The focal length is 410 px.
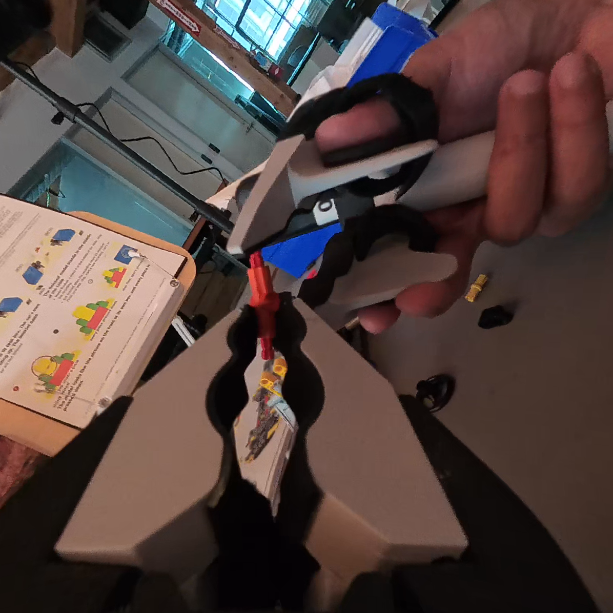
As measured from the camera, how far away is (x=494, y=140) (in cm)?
18.5

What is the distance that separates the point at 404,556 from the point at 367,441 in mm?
25

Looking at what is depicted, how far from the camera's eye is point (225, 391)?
9.7 cm

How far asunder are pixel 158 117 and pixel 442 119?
5.715 meters

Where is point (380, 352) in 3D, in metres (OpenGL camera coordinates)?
(0.051, -0.036, -0.300)

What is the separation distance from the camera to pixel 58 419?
0.450m

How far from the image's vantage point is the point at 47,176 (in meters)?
4.331

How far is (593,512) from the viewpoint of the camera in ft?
0.449

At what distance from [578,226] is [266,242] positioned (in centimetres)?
17.1

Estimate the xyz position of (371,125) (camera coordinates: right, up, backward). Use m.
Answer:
(0.022, 0.064, -0.165)

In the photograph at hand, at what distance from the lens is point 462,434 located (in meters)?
0.198

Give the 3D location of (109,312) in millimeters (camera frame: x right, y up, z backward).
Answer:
(-268, -12, -538)

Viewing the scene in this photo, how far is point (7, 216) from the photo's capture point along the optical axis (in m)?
0.598

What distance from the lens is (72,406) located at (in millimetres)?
460

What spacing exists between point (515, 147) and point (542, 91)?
0.064 feet

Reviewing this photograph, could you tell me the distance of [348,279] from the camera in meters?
0.179
